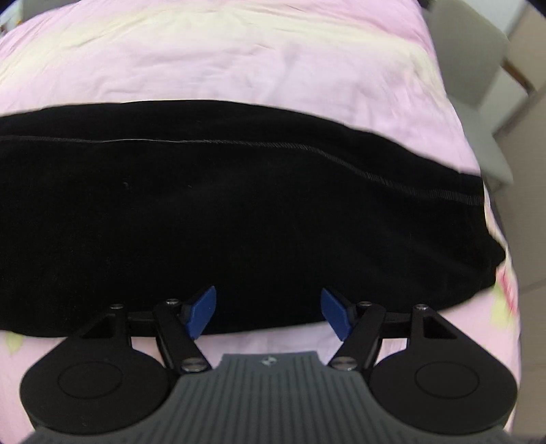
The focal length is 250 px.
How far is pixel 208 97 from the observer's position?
0.886 feet

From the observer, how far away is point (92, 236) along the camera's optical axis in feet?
0.557

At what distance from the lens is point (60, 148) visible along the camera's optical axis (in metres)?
0.189

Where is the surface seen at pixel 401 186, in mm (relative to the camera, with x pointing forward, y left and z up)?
(227, -133, 43)

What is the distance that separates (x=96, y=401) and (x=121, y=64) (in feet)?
1.421

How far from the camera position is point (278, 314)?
0.186 metres

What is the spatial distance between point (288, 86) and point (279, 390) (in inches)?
12.69

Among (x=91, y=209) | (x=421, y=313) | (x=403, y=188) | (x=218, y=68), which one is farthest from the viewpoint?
(x=218, y=68)

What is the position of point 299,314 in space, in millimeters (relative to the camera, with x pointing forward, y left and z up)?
(188, -24, -65)

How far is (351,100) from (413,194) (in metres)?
0.151

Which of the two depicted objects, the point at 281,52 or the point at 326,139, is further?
the point at 281,52

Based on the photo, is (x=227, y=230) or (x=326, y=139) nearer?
(x=227, y=230)

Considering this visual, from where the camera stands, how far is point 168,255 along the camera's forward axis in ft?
0.554

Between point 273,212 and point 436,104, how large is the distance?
43.2cm

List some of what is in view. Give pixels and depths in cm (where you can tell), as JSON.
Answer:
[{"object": "grey chair", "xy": [478, 85]}, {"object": "pants", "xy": [239, 212]}, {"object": "pink sheet", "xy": [239, 51], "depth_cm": 31.8}]

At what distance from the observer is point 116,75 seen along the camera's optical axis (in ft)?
0.903

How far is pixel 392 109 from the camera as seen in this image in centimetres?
30.6

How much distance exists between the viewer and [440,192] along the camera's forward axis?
247 millimetres
